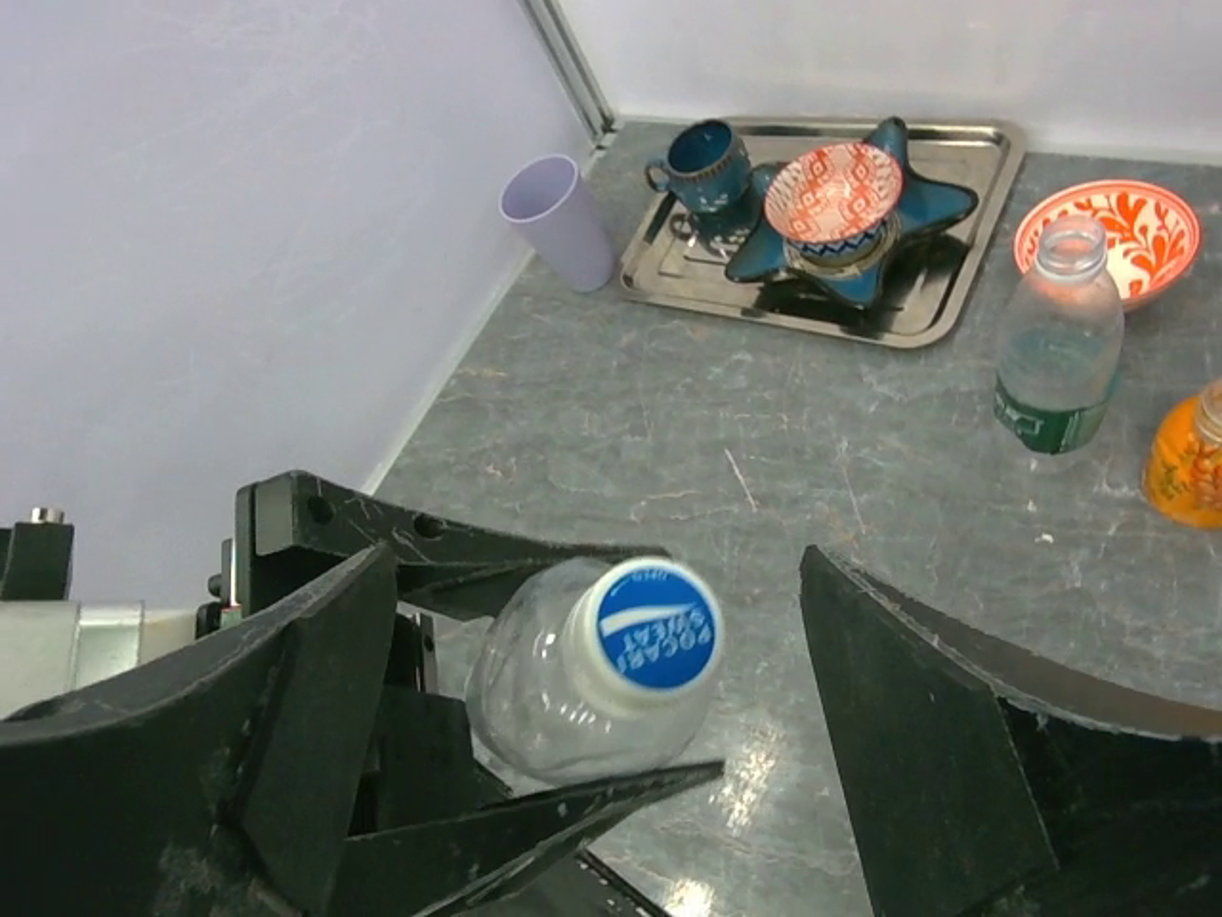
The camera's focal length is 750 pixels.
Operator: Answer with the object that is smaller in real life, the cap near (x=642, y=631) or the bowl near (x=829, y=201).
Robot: the cap
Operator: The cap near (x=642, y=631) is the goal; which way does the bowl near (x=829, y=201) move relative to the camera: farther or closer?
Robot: closer
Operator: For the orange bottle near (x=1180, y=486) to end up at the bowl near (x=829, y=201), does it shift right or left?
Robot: left
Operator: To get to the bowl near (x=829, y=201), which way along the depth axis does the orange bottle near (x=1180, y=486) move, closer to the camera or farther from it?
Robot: farther
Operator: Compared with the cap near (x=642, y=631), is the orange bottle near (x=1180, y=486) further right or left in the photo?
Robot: right
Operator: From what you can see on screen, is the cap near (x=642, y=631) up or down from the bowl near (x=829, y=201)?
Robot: down
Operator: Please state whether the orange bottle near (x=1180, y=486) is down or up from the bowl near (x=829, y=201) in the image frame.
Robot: down
